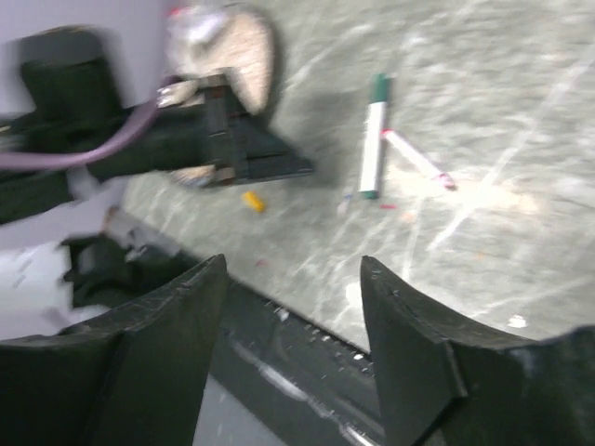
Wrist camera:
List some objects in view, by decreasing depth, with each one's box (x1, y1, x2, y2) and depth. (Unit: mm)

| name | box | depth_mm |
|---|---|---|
| green and white marker | [359, 73, 389, 199] | 345 |
| red and white marker | [382, 129, 456, 190] | 337 |

